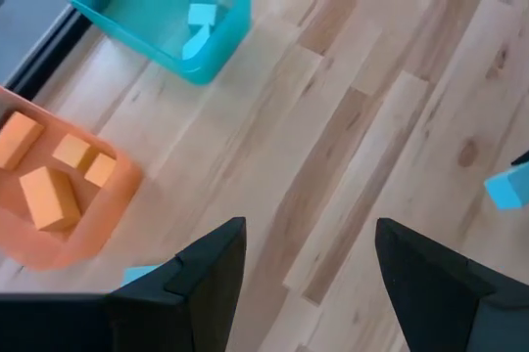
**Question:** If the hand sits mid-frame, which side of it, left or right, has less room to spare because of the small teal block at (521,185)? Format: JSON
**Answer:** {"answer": "right"}

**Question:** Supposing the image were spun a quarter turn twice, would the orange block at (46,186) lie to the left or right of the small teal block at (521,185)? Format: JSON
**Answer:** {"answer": "right"}

